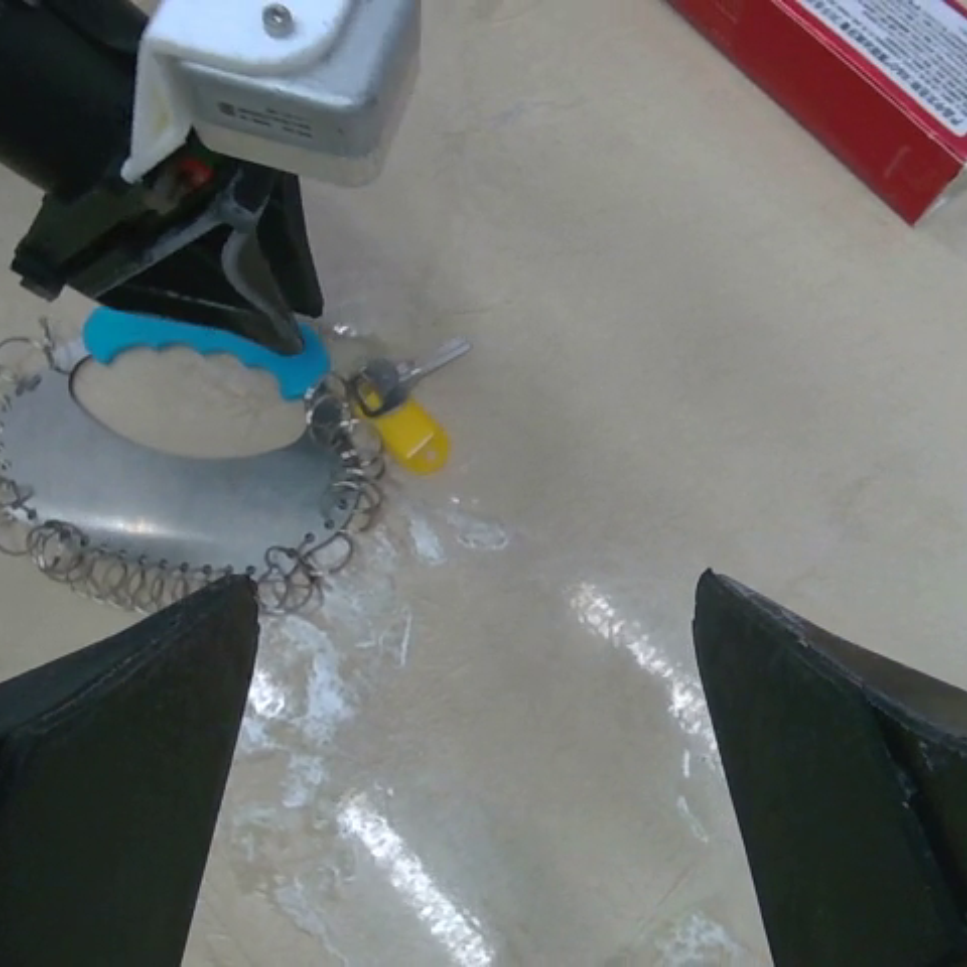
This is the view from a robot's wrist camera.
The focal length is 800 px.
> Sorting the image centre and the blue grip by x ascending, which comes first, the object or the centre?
the object
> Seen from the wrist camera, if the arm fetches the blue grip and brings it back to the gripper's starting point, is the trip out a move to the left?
yes
